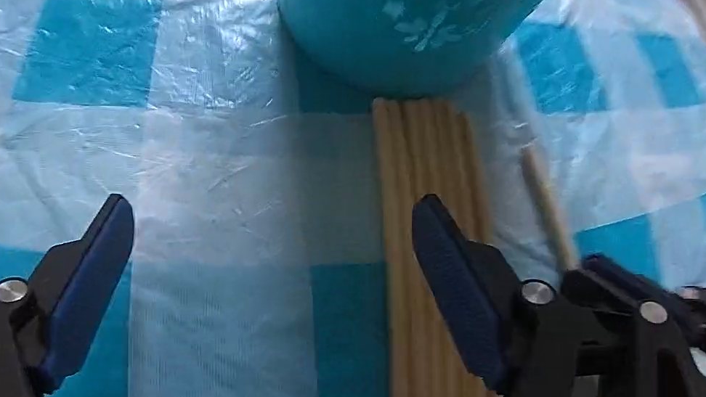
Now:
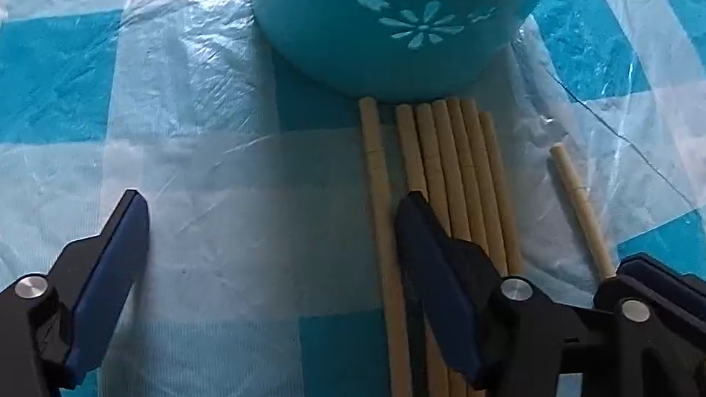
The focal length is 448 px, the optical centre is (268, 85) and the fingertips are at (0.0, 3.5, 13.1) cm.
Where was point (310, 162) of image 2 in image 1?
[325, 139]
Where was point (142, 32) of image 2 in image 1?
[182, 17]
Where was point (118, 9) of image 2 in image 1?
out of view
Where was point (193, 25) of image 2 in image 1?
[227, 16]
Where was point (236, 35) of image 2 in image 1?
[264, 28]
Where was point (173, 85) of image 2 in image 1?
[209, 65]
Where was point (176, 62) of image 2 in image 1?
[211, 46]
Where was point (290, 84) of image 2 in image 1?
[308, 74]
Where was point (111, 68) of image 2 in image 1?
[152, 46]
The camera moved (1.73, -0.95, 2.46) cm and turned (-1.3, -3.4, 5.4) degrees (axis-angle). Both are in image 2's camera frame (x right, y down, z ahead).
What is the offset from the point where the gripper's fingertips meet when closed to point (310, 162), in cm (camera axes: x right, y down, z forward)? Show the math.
Same point in image 1: (325, 139)
Lens distortion: small
Corrected for the turn = (325, 139) rotated by (1.3, 3.4, -5.4) degrees = (356, 122)
Parallax in x = 356 - 310 = 46 px
Pixels from centre = 356 - 268 = 88 px
Depth = (focal length * move right - pixels from centre * move ahead) / parallax = (448 * 1.73 - 88 * 2.46) / 46 = (775.04 - 216.48) / 46 = 558.56 / 46 = 12.1 cm
Right of the camera = (x - centre x) * depth / focal length = (310 - 268) * 12.1 / 448 = 1.1 cm
Down from the camera = (y - centre y) * depth / focal length = (162 - 85) * 12.1 / 448 = 2.1 cm
From the fingertips = (right, down, depth) - fingertips = (1.1, 2.1, 12.1) - (0.0, 3.5, 13.1) = (1.1, -1.4, -1.0) cm
Would the fingertips close on that exact spot? maybe
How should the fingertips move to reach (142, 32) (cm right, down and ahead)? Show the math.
Same point in image 1: (182, 17)
Lens distortion: small
Corrected for the turn = (182, 17) rotated by (1.3, 3.4, -5.4) degrees = (203, 14)
Parallax in x = 203 - 142 = 61 px
Pixels from centre = 203 - 268 = -65 px
Depth = (focal length * move right - pixels from centre * move ahead) / parallax = (448 * 1.73 - (-65) * 2.46) / 61 = (775.04 - (-159.9)) / 61 = 934.94 / 61 = 15.3 cm
Right of the camera ~ -4.5 cm
Down from the camera ~ -1.9 cm
From the fingertips = (right, down, depth) - fingertips = (-4.5, -1.9, 15.3) - (0.0, 3.5, 13.1) = (-4.5, -5.4, 2.2) cm
Would the fingertips close on that exact spot? no
